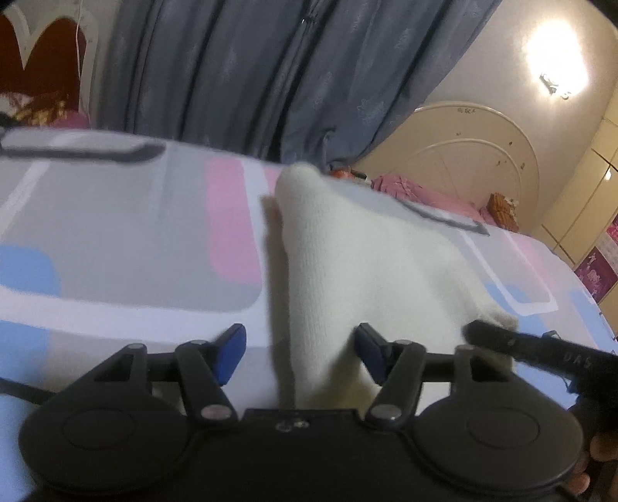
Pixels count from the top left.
Prompt: How far does the camera sit from the patterned bedsheet at pixel column 116, row 239? Use cm. Leave out the unit.
Response: 16.1

Prompt: How far does the camera sit from the cream headboard at pixel column 476, row 155? Use cm. Leave out the unit.
Response: 131.3

Prompt: How far does the camera sit from point column 100, row 234? Use cm. Leave out the unit.
Response: 15.7

Prompt: How far does the camera sit from the small cream knit garment at pixel column 359, row 263? Use cm. Leave out the unit.
Response: 16.9

Prompt: How far does the camera sit from point column 194, row 382? Use cm. Leave out the unit.
Response: 7.3

Prompt: How far does the camera sit from point column 119, row 152? Use cm. Leave out the unit.
Response: 22.6

Prompt: Need to know if point column 144, row 225 is further from the camera than point column 252, row 128. (Y/N)
Response: N

Prompt: Give me the range from the camera to point column 338, row 133. Use cm. Leave out the unit.
Response: 105.1

